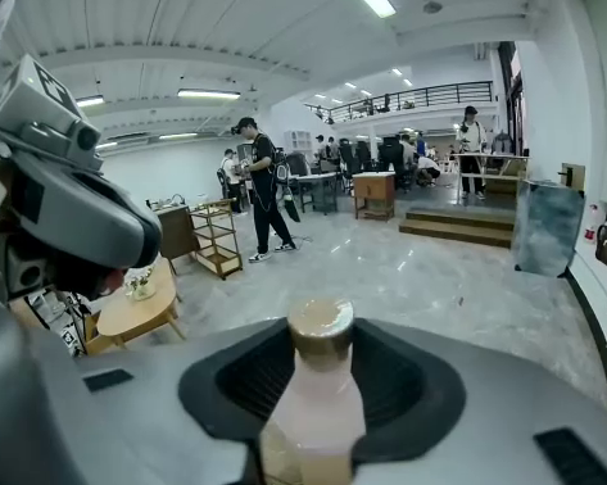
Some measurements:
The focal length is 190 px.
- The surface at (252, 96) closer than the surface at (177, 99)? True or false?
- false
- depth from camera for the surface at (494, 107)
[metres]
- around 3.57 meters
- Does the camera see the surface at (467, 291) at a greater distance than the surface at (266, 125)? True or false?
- false
